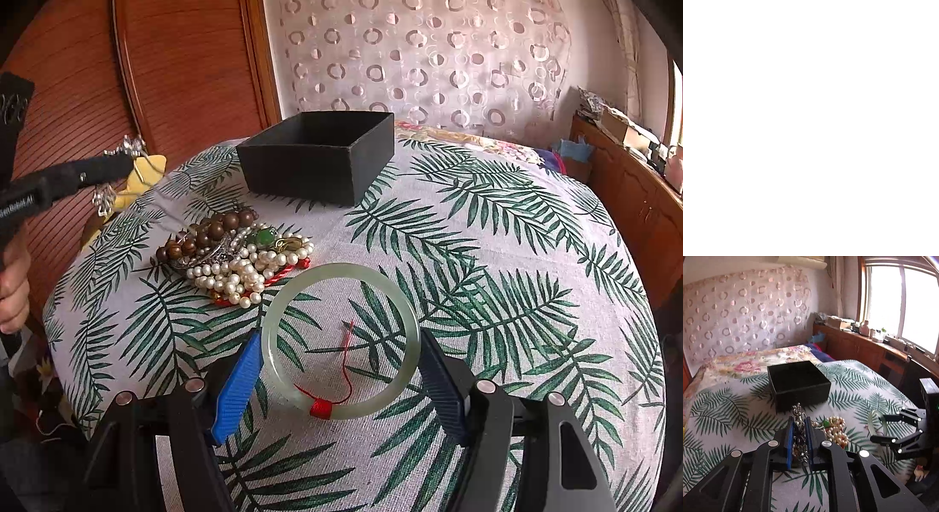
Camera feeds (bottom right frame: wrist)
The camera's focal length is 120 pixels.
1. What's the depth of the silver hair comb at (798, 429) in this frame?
10.9 centimeters
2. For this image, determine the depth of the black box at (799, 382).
35.7 centimeters
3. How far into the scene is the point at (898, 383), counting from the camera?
114.7 centimeters
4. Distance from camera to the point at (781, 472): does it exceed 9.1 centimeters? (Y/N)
Y
